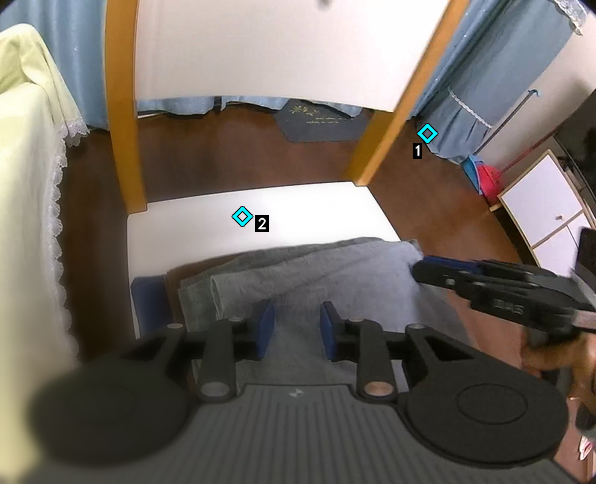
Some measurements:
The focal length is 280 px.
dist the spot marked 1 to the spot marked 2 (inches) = 61
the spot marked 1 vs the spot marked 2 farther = spot marked 1
